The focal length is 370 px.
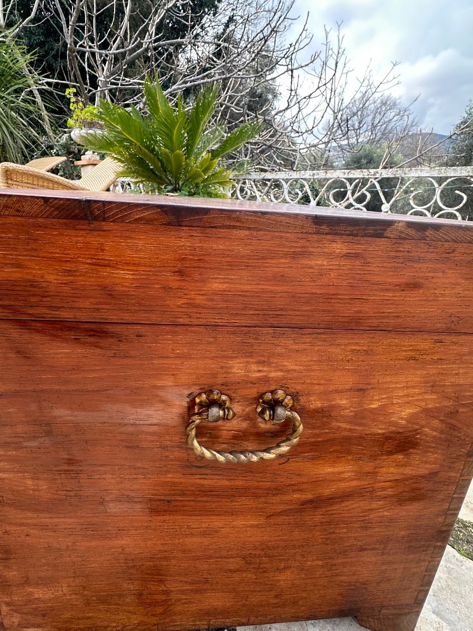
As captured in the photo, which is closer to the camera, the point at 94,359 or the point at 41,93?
the point at 94,359

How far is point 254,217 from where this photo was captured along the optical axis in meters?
0.42

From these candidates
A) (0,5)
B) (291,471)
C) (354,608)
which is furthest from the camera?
(0,5)

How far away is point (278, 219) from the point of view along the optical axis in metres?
0.42

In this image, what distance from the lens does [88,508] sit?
54cm

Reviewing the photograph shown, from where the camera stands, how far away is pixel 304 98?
4.43 meters

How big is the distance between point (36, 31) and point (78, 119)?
326cm

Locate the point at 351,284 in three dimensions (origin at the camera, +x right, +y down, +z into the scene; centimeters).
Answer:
(14, -4, 46)

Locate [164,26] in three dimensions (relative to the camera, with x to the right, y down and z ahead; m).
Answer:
(-0.96, -3.83, 4.91)

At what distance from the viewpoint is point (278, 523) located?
0.58 metres

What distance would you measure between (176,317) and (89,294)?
103mm

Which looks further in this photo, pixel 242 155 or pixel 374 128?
pixel 374 128

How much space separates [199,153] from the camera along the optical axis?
205cm

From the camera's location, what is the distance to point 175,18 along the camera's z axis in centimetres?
533

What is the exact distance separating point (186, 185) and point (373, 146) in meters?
5.53

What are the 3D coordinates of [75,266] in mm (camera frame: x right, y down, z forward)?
(-180, -55, 416)

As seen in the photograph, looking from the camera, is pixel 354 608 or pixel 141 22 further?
pixel 141 22

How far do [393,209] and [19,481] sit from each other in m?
5.76

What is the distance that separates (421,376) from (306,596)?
1.44 ft

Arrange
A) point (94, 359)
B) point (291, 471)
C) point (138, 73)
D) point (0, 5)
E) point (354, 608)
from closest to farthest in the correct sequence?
point (94, 359) → point (291, 471) → point (354, 608) → point (0, 5) → point (138, 73)

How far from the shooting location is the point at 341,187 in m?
6.15

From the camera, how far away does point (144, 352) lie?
46cm

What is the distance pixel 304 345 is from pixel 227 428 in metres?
0.16
